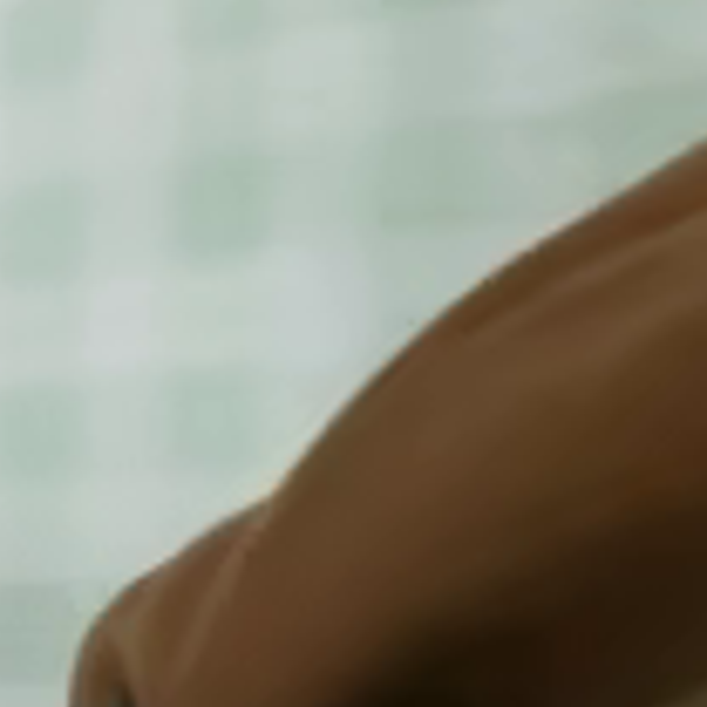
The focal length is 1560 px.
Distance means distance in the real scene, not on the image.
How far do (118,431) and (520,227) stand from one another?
0.558ft

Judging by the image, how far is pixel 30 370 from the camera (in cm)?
61.3

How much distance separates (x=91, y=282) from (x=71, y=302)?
0.012 m

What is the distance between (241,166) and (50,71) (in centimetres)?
9.7

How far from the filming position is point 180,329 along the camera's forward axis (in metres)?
0.588

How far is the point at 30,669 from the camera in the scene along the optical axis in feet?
1.976

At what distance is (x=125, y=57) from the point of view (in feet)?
1.997

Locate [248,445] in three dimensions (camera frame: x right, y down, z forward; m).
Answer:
(-0.039, 0.034, 0.572)

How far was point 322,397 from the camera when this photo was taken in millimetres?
567

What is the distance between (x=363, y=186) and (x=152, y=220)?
0.087 m

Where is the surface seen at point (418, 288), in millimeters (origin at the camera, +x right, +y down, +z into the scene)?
(22, -23, 558)

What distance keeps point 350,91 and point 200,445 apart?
14.0cm

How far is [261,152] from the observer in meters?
0.583

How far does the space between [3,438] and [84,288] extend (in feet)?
0.226

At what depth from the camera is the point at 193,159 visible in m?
0.594

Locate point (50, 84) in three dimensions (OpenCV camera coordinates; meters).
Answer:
(-0.121, -0.108, 0.621)

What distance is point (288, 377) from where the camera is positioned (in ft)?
1.862

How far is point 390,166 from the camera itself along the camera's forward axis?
0.564m
